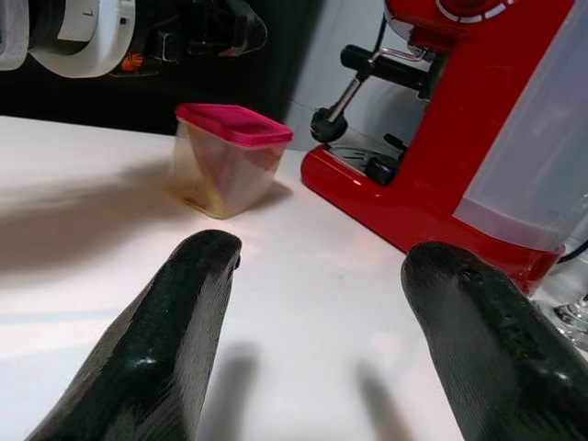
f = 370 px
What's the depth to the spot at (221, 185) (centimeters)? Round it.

The depth of the spot at (221, 185) is 27 cm.

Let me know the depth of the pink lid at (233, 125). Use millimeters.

From where the picture was taken, the pink lid at (233, 125) is about 272 mm away.

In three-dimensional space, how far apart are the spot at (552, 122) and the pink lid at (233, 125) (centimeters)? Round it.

From the spot at (552, 122) to the pink lid at (233, 125) it is 23 cm.

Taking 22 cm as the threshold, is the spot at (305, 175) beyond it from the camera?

Yes.

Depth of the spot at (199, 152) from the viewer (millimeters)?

The distance from the camera to the spot at (199, 152) is 262 mm.

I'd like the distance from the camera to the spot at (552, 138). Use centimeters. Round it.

Measured from the camera, the spot at (552, 138) is 27 cm away.

